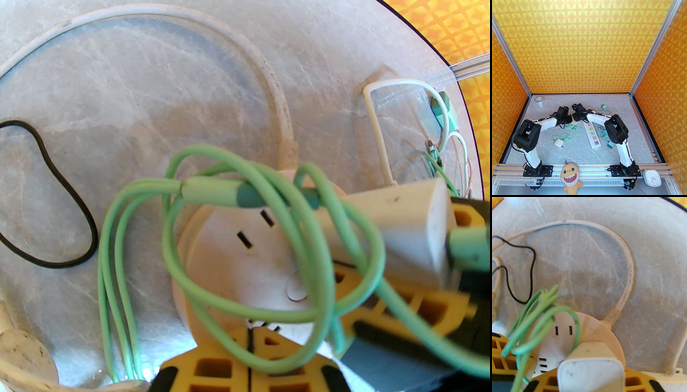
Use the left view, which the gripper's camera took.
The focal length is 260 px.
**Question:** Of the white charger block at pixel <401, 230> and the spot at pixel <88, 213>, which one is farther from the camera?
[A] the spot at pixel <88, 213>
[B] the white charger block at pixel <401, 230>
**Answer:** [A]

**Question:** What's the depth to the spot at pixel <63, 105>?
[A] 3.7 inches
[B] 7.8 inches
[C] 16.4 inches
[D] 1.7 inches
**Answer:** [A]

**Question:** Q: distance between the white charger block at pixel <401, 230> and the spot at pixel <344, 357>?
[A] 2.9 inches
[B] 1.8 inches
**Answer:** [B]

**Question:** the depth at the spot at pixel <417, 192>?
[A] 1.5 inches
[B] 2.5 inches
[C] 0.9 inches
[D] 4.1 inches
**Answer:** [B]

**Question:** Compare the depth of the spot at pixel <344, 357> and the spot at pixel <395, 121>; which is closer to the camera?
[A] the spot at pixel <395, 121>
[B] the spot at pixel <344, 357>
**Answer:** [B]

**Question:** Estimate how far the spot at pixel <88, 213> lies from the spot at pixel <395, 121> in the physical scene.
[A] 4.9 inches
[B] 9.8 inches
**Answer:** [B]

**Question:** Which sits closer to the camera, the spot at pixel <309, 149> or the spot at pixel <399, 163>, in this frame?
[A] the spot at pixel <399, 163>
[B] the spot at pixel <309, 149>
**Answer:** [B]

